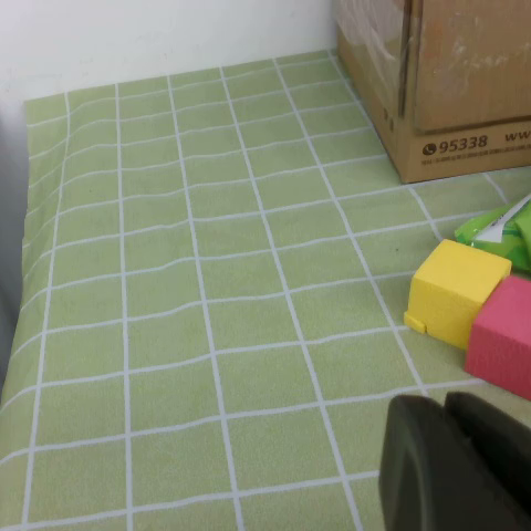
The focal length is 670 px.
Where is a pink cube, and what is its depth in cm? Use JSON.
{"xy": [503, 337], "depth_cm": 30.7}
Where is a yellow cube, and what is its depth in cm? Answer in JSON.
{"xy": [454, 290], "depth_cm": 33.1}
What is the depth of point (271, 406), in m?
0.341
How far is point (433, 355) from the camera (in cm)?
34.9
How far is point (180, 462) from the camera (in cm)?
32.4
